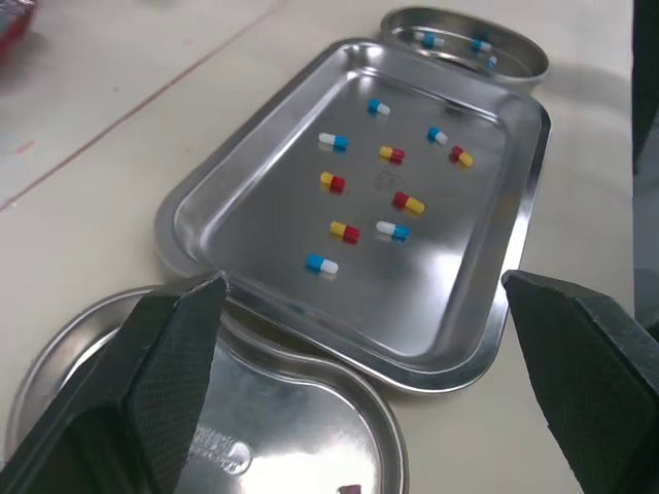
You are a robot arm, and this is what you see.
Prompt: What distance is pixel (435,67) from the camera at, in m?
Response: 0.378 m.

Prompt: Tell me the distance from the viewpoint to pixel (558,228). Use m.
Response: 0.292 m.

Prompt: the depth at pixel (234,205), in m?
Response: 0.275 m.

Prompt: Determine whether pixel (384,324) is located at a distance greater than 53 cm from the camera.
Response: No.

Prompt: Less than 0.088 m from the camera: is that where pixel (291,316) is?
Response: No.

